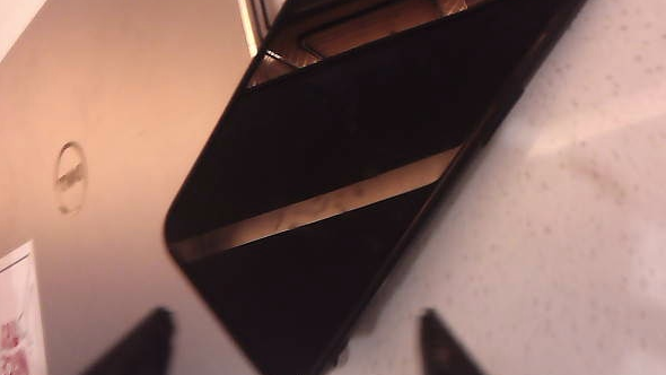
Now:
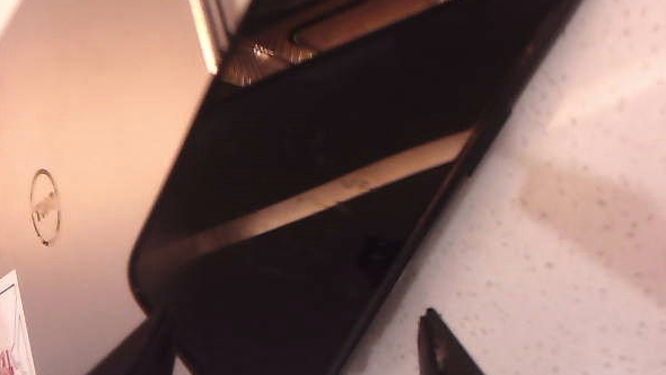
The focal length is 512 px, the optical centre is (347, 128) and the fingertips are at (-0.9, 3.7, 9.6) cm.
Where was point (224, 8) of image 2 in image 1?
out of view
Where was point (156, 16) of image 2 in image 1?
[201, 1]
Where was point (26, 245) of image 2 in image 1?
[46, 216]
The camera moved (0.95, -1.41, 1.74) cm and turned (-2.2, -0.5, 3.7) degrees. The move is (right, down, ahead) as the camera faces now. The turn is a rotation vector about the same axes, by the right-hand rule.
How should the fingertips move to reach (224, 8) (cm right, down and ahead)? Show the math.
In image 1: out of view, so can't triangulate
Depth ~ 18.6 cm
Right of the camera = (x - centre x) * depth / focal length = (224 - 347) * 18.6 / 512 = -4.5 cm
Down from the camera = (y - centre y) * depth / focal length = (8 - 128) * 18.6 / 512 = -4.4 cm
From the fingertips = (right, down, depth) - fingertips = (-4.5, -4.4, 18.6) - (-0.9, 3.7, 9.6) = (-3.6, -8.1, 9.0) cm
Would the fingertips close on that exact spot? no
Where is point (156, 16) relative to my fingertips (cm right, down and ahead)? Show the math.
In image 1: (201, 1)
Lens distortion: small
With the camera's turn undone = (201, 1) rotated by (2.2, 0.5, -3.7) degrees = (196, -10)
Disparity in x = 196 - 156 = 40 px
Pixels from centre = 196 - 347 = -151 px
Depth = (focal length * move right - pixels from centre * move ahead) / disparity = (512 * 0.95 - (-151) * 1.74) / 40 = (486.4 - (-262.74)) / 40 = 749.14 / 40 = 18.7 cm
Right of the camera = (x - centre x) * depth / focal length = (156 - 347) * 18.7 / 512 = -7.0 cm
Down from the camera = (y - centre y) * depth / focal length = (16 - 128) * 18.7 / 512 = -4.1 cm
From the fingertips = (right, down, depth) - fingertips = (-7.0, -4.1, 18.7) - (-0.9, 3.7, 9.6) = (-6.1, -7.8, 9.1) cm
Would the fingertips close on that exact spot? no
